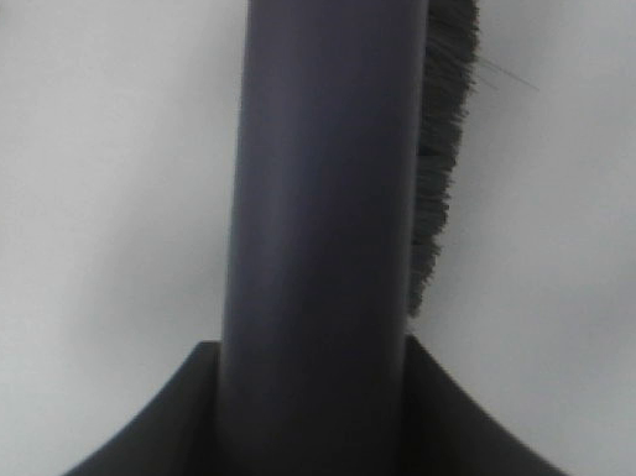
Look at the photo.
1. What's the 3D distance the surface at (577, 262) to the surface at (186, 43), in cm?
~13.8 cm
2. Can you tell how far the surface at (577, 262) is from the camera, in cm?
~20.1 cm
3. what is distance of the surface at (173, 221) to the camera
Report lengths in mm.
~181 mm
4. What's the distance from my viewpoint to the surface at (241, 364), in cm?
~9.9 cm
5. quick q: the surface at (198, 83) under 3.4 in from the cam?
no
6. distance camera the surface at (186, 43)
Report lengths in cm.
~17.2 cm
